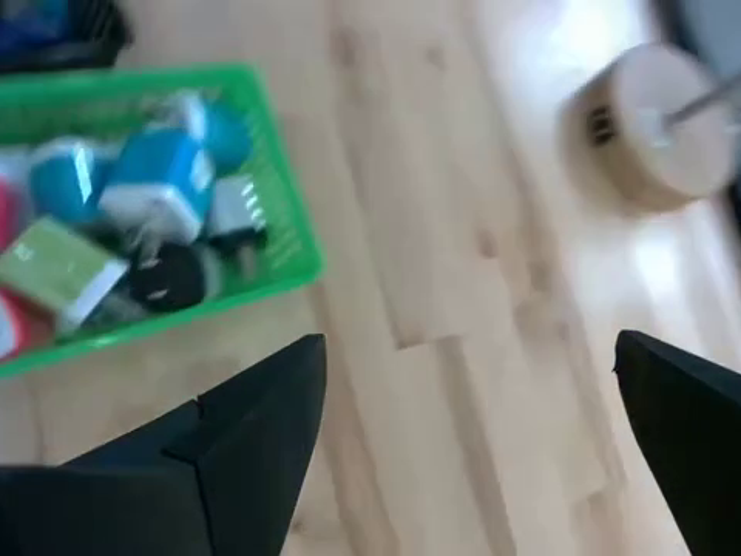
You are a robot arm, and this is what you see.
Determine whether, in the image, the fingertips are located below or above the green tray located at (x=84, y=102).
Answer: below
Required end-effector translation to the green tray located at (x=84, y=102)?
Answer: left 6.6 inches, up 1.9 inches, forward 5.4 inches
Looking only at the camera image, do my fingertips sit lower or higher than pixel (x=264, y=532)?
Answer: higher
